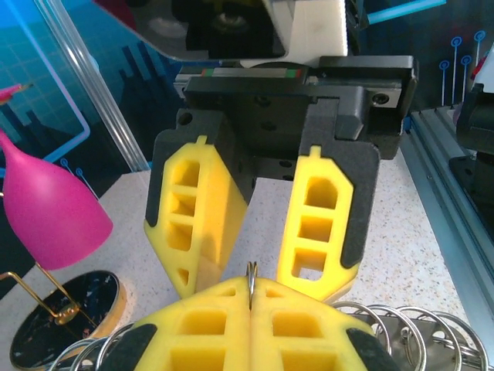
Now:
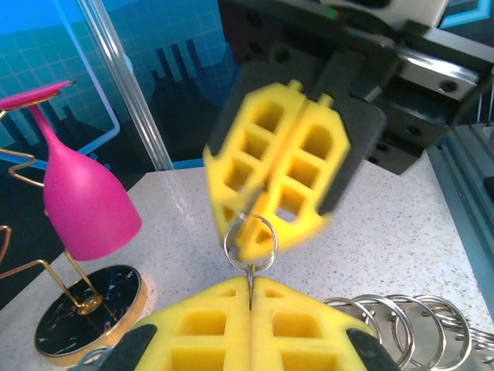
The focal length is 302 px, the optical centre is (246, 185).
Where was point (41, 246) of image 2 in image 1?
[13, 258]
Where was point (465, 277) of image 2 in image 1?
[433, 255]
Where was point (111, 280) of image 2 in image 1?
[88, 287]
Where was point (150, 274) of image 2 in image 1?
[128, 277]
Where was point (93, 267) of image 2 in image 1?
[67, 276]
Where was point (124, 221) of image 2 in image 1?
[93, 226]
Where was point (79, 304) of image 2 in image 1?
[56, 314]
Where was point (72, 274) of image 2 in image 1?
[47, 285]
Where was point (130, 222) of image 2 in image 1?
[102, 227]
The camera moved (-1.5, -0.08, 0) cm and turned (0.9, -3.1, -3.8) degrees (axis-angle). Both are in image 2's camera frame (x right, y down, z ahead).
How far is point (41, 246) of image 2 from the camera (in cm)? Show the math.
Match in image 1: (13, 258)
Lens distortion: small
With the camera's turn undone = (13, 258) rotated by (-0.9, 3.1, 3.8) degrees = (33, 246)
Shift in x = 33 - 41 = -8 px, too small to triangulate
Depth ≈ 58.3 cm
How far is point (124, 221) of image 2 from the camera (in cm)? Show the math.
Match in image 1: (93, 226)
Lens distortion: small
With the camera's turn undone = (93, 226) rotated by (-0.9, 3.1, 3.8) degrees = (110, 220)
Shift in x = 110 - 124 = -14 px
Pixels from centre = 110 - 246 = -136 px
Depth = (focal length * move right - pixels from centre * move ahead) / shift = (302 * (-1.5) - (-136) * 0) / (-14) = (-453 - 0) / (-14) = -453 / (-14) = 32.4 cm
